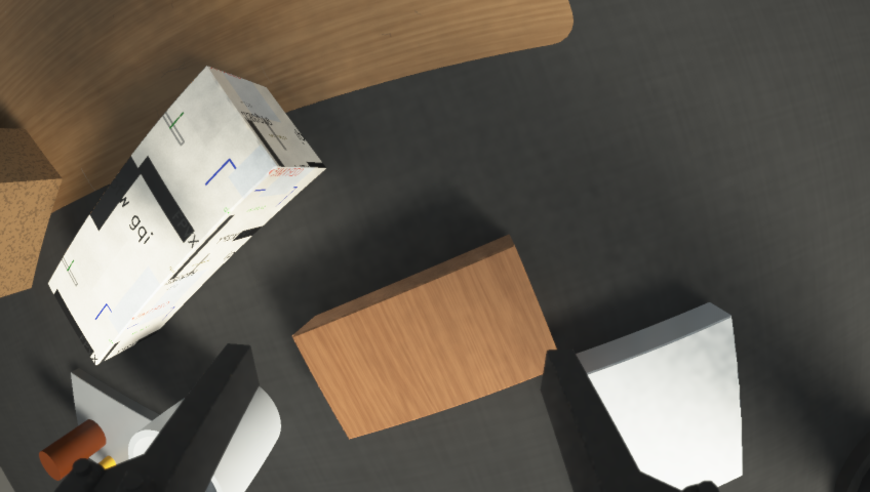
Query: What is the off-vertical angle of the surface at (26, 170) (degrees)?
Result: Approx. 0°.
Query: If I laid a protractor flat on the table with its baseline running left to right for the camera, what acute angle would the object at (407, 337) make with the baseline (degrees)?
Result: Approx. 24°.
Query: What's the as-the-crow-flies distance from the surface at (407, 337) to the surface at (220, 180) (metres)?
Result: Approx. 0.111 m.
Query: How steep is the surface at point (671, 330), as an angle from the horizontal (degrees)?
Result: Approx. 90°.
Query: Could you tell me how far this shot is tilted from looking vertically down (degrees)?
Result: Approx. 11°.
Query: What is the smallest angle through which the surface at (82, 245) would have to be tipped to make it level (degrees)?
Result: Approx. 0°.
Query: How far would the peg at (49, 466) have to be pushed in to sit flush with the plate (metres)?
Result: Approx. 0.060 m.
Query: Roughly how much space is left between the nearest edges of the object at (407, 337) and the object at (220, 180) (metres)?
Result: Approx. 0.059 m.
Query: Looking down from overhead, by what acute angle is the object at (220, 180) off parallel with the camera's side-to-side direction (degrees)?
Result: Approx. 38°.
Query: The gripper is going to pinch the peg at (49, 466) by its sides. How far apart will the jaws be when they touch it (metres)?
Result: Approx. 0.027 m.
